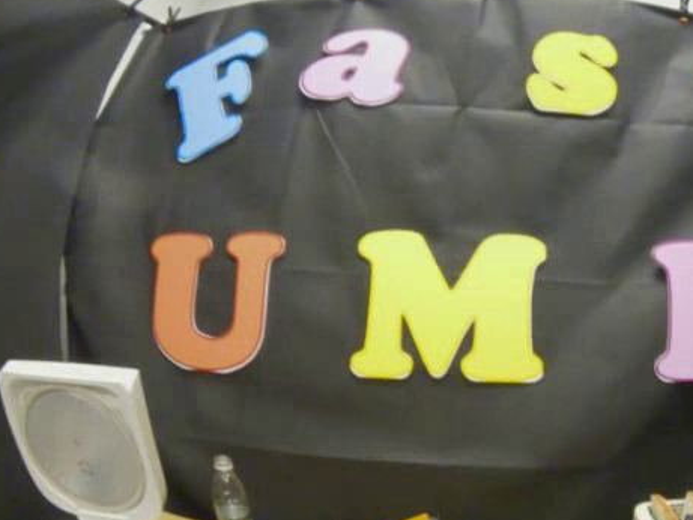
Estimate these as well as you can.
- Note to self: check how much farther point [325, 364] is from the camera than point [528, 433]. Report lengths in centimetres. No need to be exact.
- 13 centimetres
- Seen from the camera, which is farther off, point [411, 181] or point [681, 275]?
- point [411, 181]
- How far does point [603, 295] lie from the point of view of this shot (centimetres)? No need to be exact.
- 78 centimetres
